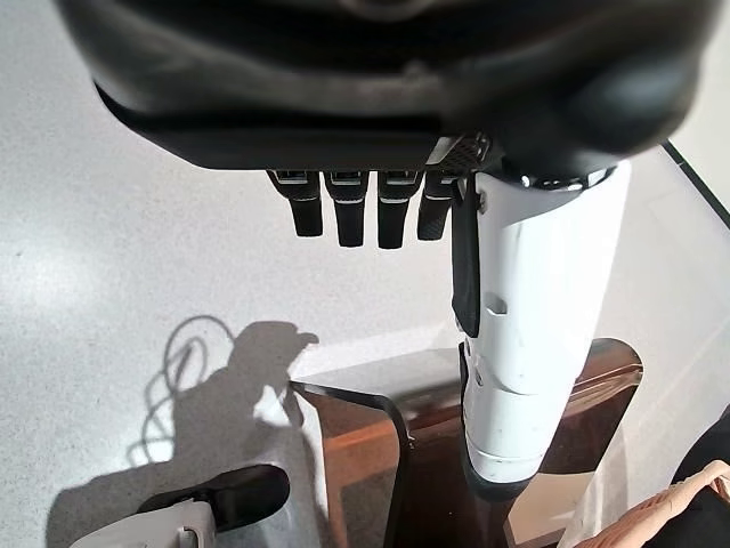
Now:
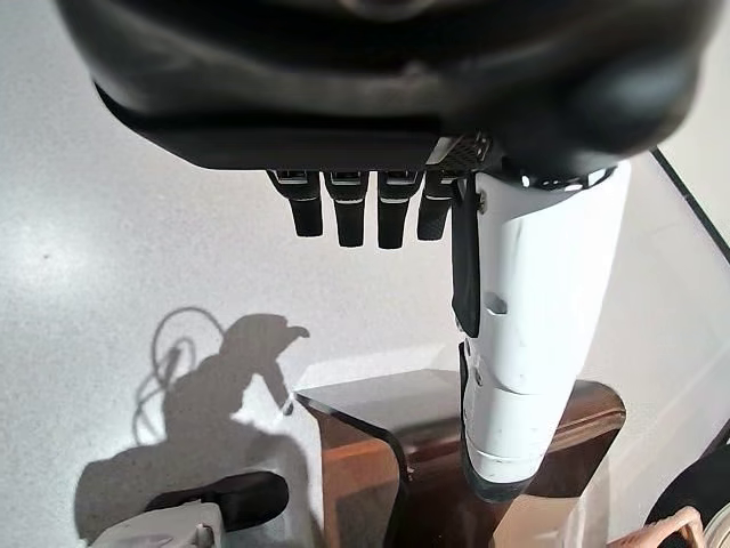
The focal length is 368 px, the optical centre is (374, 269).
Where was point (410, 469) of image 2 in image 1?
[410, 436]
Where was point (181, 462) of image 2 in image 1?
[173, 460]
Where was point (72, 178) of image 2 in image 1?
[42, 173]
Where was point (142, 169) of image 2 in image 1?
[116, 161]
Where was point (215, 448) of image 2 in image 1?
[208, 443]
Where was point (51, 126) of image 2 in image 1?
[18, 121]
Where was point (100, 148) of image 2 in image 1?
[71, 142]
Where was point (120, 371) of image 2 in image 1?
[102, 369]
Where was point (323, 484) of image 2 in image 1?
[326, 474]
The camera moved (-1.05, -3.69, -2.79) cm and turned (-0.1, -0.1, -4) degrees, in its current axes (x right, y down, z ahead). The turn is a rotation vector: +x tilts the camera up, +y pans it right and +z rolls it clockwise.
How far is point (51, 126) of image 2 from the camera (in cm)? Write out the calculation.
In image 1: (18, 121)
Lens distortion: small
With the camera's turn undone = (18, 121) rotated by (0.1, 0.1, 4) degrees = (30, 96)
Shift in y = 96 - 126 = -30 px
Pixels from centre = 96 - 269 = -173 px
Depth = (focal length · move down - pixels from centre · move ahead) / shift = (368 · (-3.69) - (-173) · (-2.79)) / (-30) = (-1357.92 - 482.67) / (-30) = -1840.59 / (-30) = 61.4 cm
